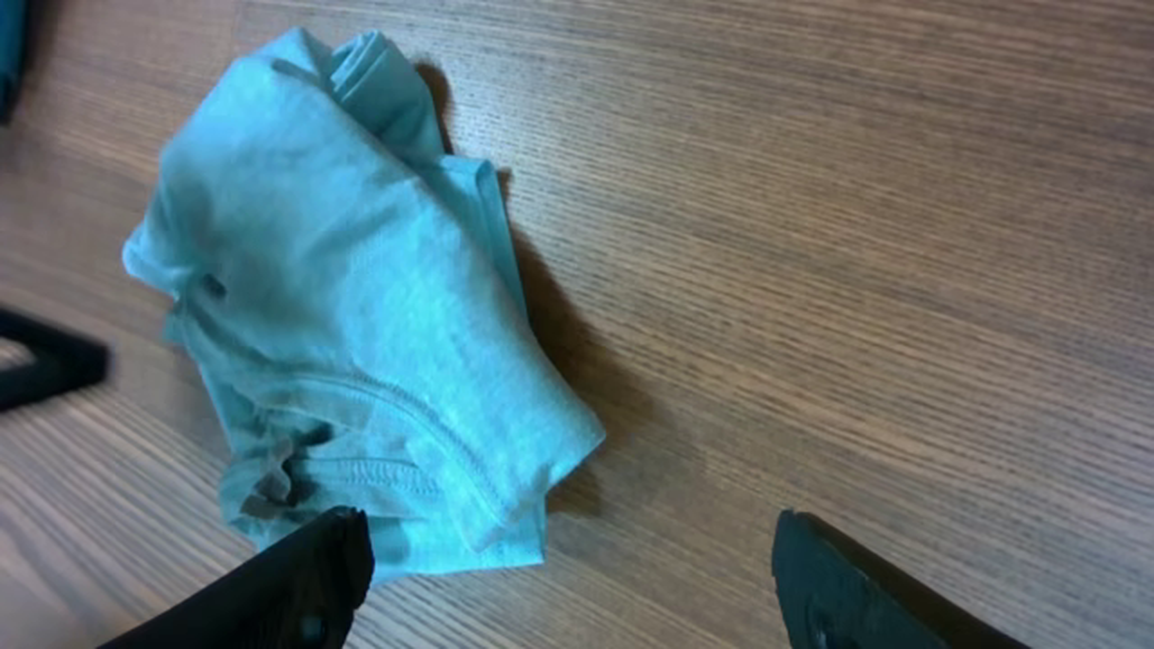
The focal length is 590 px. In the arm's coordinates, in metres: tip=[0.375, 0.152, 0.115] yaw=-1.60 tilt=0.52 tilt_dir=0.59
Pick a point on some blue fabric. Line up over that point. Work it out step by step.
Blue fabric: pixel (321, 244)
Spot straight below the gripper: (682, 414)
Gap right in the image ≈ -0.129 m
Gap up in the image ≈ 0.062 m
Image right, in the arm's axes = (cos(yaw), sin(yaw)) = (cos(-1.60), sin(-1.60)) = (-0.029, -1.000)
Image up, in the arm's axes = (-sin(yaw), cos(yaw)) = (1.000, -0.029)
Move = gap right × image right + gap up × image up = -0.129 × (-0.029, -1.000) + 0.062 × (1.000, -0.029) = (0.066, 0.127) m
New position = tip + move = (0.375, 0.152) + (0.066, 0.127) = (0.441, 0.279) m
Length of the move = √(0.066² + 0.127²) = 0.143 m
Lined up to begin with (within 0.02 m)? 0.143 ≥ 0.02, so no
